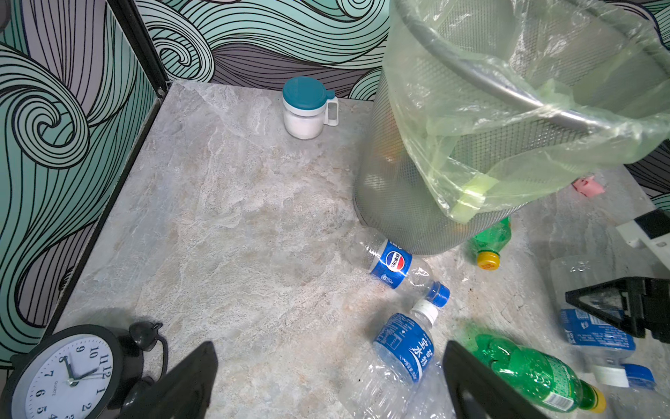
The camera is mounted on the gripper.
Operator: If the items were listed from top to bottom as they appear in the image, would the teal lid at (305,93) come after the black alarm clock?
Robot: no
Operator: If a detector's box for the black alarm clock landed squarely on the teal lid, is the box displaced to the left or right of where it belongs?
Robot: right
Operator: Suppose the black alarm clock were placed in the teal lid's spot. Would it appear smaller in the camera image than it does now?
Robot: yes
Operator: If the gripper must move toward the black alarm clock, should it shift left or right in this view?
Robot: left
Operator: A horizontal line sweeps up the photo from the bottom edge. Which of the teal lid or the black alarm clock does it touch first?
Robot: the black alarm clock
